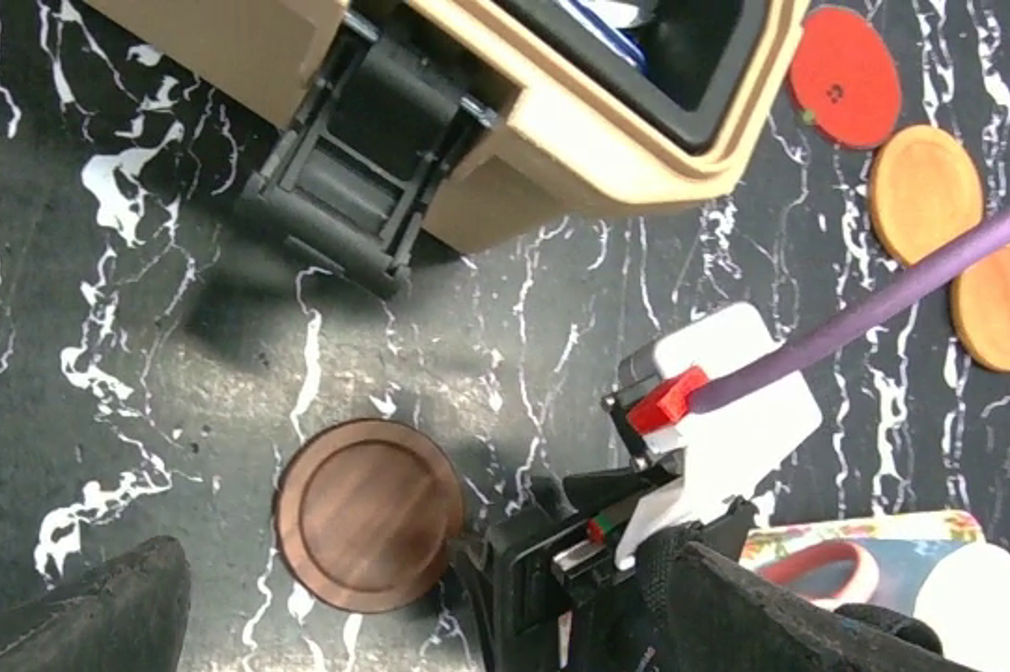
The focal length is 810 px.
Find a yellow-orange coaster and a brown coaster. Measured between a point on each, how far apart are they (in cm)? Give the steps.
Yellow-orange coaster: at (923, 196), depth ≈ 49.2 cm
Brown coaster: at (368, 508), depth ≈ 37.4 cm
Offset in the image plane ≈ 37.8 cm
Depth offset = 49.2 - 37.4 = 11.8 cm
Distance = √(offset in the image plane² + depth offset²) = √(37.8² + 11.8²) = 39.6 cm
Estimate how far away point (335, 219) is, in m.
0.22
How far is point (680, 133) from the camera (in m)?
0.23
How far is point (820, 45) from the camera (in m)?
0.47
